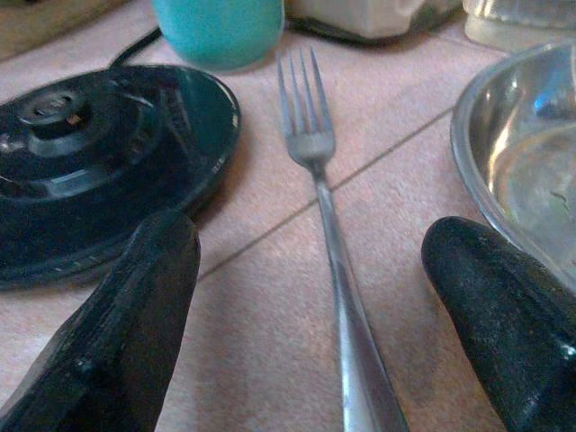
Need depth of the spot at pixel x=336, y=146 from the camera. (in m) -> 0.165 m.
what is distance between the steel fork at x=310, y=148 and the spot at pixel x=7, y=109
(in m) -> 0.149 m.
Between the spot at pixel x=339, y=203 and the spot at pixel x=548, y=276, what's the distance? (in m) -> 0.082 m.
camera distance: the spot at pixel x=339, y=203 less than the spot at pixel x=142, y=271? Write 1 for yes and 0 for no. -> 0
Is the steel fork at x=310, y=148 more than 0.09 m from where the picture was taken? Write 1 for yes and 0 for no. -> 1
